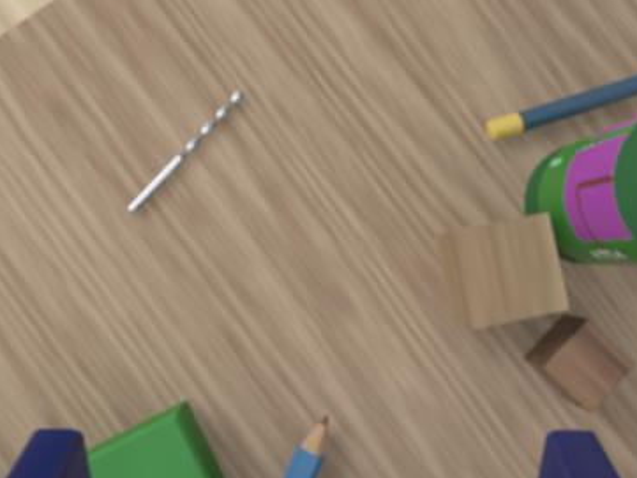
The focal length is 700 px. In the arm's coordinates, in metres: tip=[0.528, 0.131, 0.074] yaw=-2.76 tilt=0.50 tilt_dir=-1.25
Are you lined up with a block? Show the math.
Block: pixel (502, 272)
Where the gripper would land: (307, 363)
Gap right in the picture ≈ 0.061 m
Gap up in the picture ≈ 0.034 m
Picture right, in the arm's axes = (cos(yaw), sin(yaw)) = (cos(-2.76), sin(-2.76)) = (-0.928, -0.372)
Picture up, in the arm's axes = (-sin(yaw), cos(yaw)) = (0.372, -0.928)
Move = gap right × picture right + gap up × picture up = 0.061 × (-0.928, -0.372) + 0.034 × (0.372, -0.928) = (-0.044, -0.054) m
Target = tip + move = (0.528, 0.131) + (-0.044, -0.054) = (0.484, 0.077) m
Distance to move = √((-0.044)² + (-0.054)²) = 0.070 m
Lined up (within 0.02 m)? 0.070 ≥ 0.02, so no
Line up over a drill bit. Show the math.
Drill bit: pixel (180, 157)
Where the gripper would land: (307, 363)
Gap right in the picture ≈ -0.044 m
Gap up in the picture ≈ 0.073 m
Picture right, in the arm's axes = (cos(yaw), sin(yaw)) = (cos(-2.76), sin(-2.76)) = (-0.928, -0.372)
Picture up, in the arm's axes = (-sin(yaw), cos(yaw)) = (0.372, -0.928)
Move = gap right × picture right + gap up × picture up = -0.044 × (-0.928, -0.372) + 0.073 × (0.372, -0.928) = (0.068, -0.051) m
Target = tip + move = (0.528, 0.131) + (0.068, -0.051) = (0.596, 0.080) m
Distance to move = √(0.068² + (-0.051)²) = 0.085 m
Lined up before the move (within 0.02 m)? 0.085 ≥ 0.02, so no
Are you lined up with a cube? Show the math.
Cube: pixel (579, 362)
Where the gripper would land: (307, 363)
Gap right in the picture ≈ 0.089 m
Gap up in the picture ≈ 0.004 m
Picture right, in the arm's axes = (cos(yaw), sin(yaw)) = (cos(-2.76), sin(-2.76)) = (-0.928, -0.372)
Picture up, in the arm's axes = (-sin(yaw), cos(yaw)) = (0.372, -0.928)
Move = gap right × picture right + gap up × picture up = 0.089 × (-0.928, -0.372) + 0.004 × (0.372, -0.928) = (-0.081, -0.037) m
Target = tip + move = (0.528, 0.131) + (-0.081, -0.037) = (0.447, 0.094) m
Distance to move = √((-0.081)² + (-0.037)²) = 0.089 m
Lined up (within 0.02 m)? 0.089 ≥ 0.02, so no
